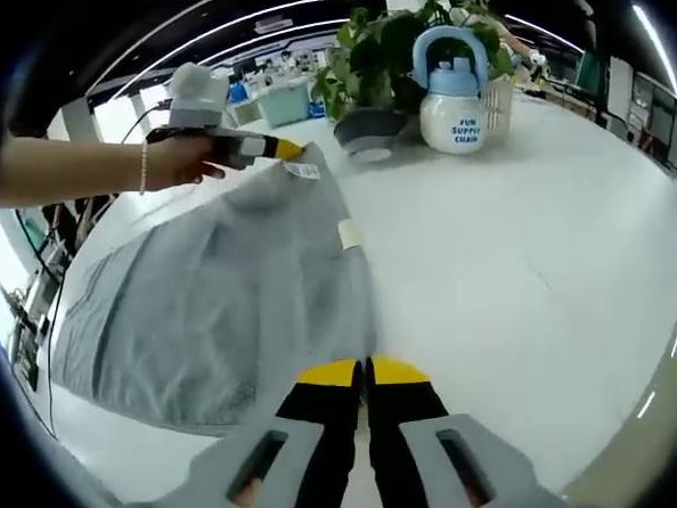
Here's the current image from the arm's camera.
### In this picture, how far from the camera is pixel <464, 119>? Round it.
Around 27cm.

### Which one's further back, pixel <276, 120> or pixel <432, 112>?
Pixel <276, 120> is further away.

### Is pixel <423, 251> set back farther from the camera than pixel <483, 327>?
yes

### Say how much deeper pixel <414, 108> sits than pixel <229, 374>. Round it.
My estimate is 20cm.

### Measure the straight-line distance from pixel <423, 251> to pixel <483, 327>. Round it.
~9cm

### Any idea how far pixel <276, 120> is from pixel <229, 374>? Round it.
approx 72cm

